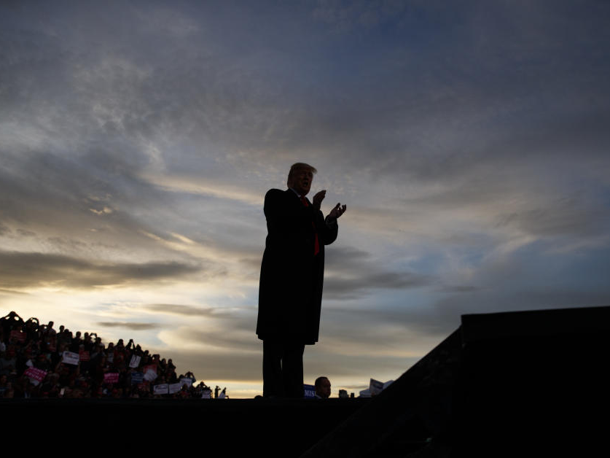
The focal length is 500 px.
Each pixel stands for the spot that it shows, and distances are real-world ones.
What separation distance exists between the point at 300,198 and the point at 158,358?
14434 mm

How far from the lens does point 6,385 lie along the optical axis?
32.5 feet

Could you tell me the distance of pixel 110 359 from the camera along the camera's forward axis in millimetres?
14831

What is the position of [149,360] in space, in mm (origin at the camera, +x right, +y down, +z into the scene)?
(-5231, 4429, 16807)

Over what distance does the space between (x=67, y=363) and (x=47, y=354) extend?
3.16 ft

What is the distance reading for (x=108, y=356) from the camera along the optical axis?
14737mm

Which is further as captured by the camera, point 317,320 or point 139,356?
point 139,356

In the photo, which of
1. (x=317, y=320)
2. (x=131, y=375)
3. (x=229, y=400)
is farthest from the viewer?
(x=131, y=375)

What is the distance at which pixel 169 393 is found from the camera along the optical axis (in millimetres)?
15086

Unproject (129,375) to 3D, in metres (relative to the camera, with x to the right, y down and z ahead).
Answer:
(-5.30, 4.43, 15.06)

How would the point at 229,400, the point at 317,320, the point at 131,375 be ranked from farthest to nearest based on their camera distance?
the point at 131,375 > the point at 317,320 > the point at 229,400

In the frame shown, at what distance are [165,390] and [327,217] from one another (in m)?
11.8

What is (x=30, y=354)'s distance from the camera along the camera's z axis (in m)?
11.5

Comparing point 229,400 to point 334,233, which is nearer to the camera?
point 229,400

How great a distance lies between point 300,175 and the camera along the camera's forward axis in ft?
16.7

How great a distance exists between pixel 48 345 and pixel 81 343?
1.63 meters

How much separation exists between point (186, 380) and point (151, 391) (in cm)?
124

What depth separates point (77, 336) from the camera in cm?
1416

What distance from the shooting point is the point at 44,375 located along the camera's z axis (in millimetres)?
11096

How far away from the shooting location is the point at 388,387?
1.43m

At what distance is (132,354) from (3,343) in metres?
5.47

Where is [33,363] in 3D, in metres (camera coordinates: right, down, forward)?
(-6.23, 3.08, 11.42)

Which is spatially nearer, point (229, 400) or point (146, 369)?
point (229, 400)
